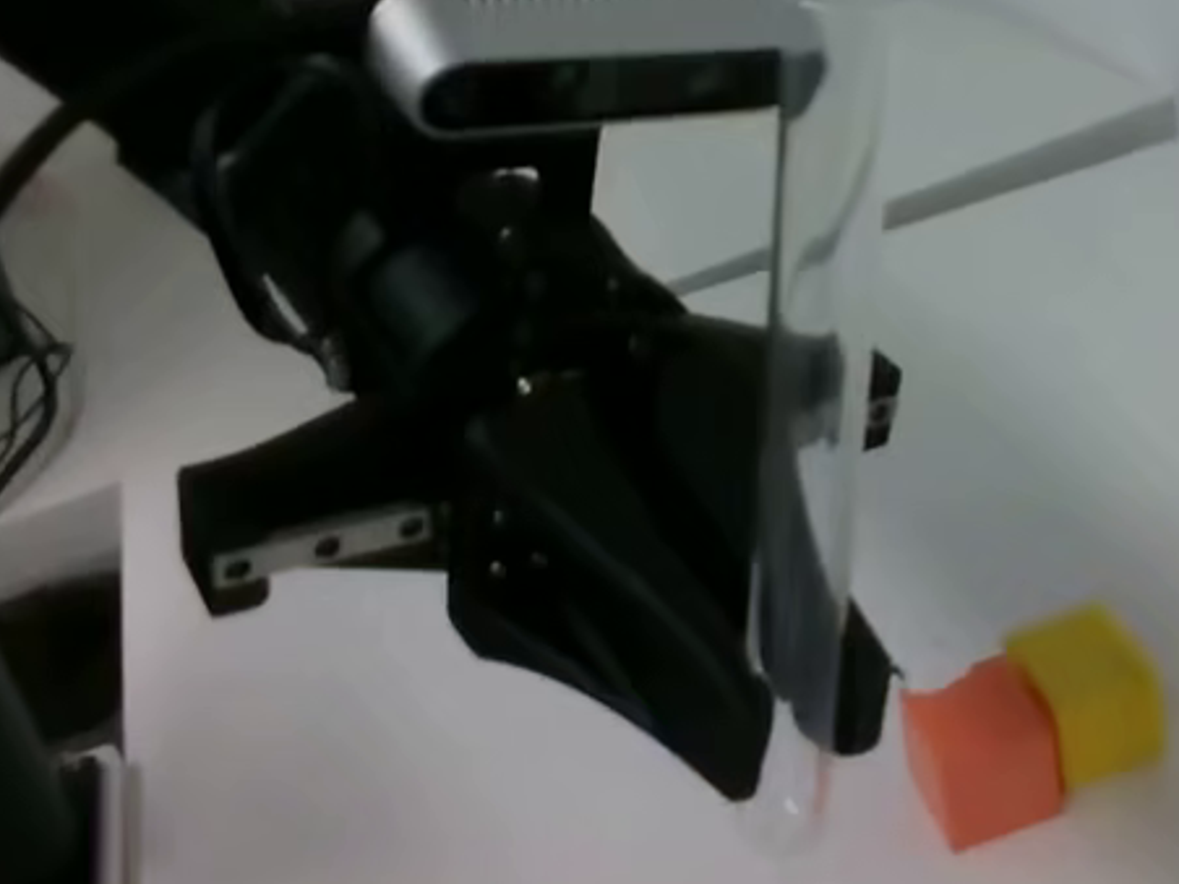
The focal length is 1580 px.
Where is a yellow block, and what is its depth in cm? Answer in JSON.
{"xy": [1091, 692], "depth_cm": 46.6}
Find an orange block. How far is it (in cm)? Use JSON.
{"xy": [979, 754], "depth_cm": 45.8}
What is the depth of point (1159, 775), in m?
0.490
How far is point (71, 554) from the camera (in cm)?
75.1
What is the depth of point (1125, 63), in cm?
96.0
